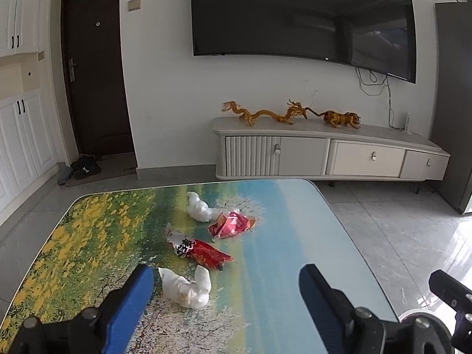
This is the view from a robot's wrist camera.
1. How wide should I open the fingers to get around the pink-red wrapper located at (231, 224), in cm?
3.7 cm.
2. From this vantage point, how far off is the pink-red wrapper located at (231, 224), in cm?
35.1 cm.
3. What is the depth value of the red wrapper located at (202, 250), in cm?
31.2 cm.
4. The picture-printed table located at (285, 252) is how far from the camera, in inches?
13.0 in.
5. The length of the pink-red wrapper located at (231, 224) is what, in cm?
7.5 cm.
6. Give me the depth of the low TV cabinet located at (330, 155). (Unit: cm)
118.5 cm.
